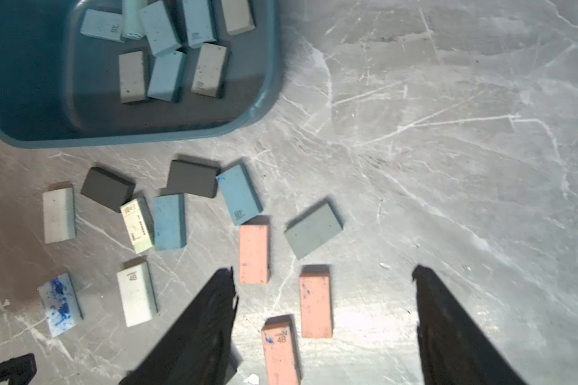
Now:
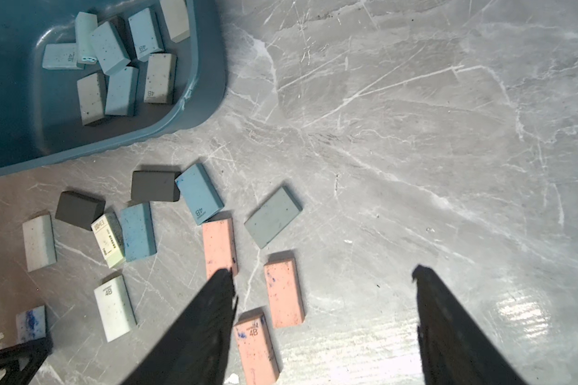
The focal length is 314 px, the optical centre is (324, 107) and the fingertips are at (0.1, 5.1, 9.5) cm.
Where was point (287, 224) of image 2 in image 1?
[327, 239]
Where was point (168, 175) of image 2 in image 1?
[209, 170]
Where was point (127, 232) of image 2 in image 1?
[158, 220]
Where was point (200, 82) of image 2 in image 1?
[270, 91]
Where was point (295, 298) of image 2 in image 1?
[327, 313]
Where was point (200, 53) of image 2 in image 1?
[272, 60]
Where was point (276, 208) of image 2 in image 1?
[319, 222]
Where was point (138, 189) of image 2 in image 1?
[175, 179]
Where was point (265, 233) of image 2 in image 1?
[305, 245]
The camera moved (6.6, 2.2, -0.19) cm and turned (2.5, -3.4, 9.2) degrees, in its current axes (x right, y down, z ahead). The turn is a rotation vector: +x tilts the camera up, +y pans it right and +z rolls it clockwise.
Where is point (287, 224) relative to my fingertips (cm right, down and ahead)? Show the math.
Match in image 1: (327, 239)
Lens distortion: small
Corrected for the turn = (327, 239) rotated by (-2.5, 3.4, -9.2) degrees = (369, 252)
Parallax in x = 369 - 287 = 82 px
Pixels from centre = 369 - 324 = 45 px
Depth = (focal length * move right - pixels from centre * move ahead) / parallax = (314 * 6.6 - 45 * (-0.19)) / 82 = (2072.4 - (-8.55)) / 82 = 2080.95 / 82 = 25.4 cm
Right of the camera: about -3.0 cm
Down from the camera: about 8.8 cm
Offset = (right, down, depth) - fingertips = (-3.0, 8.8, 25.4) - (0.1, 5.1, 9.5) = (-3.1, 3.7, 15.9) cm
Between the fingers? no
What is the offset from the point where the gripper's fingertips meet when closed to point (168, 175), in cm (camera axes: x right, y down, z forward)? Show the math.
Match in image 1: (209, 170)
Lens distortion: small
Corrected for the turn = (209, 170) rotated by (-2.5, 3.4, -9.2) degrees = (241, 199)
Parallax in x = 241 - 168 = 73 px
Pixels from centre = 241 - 324 = -83 px
Depth = (focal length * move right - pixels from centre * move ahead) / parallax = (314 * 6.6 - (-83) * (-0.19)) / 73 = (2072.4 - 15.77) / 73 = 2056.63 / 73 = 28.2 cm
Right of the camera: about -13.9 cm
Down from the camera: about 5.6 cm
Offset = (right, down, depth) - fingertips = (-13.9, 5.6, 28.2) - (0.1, 5.1, 9.5) = (-14.0, 0.5, 18.7) cm
Between the fingers? no
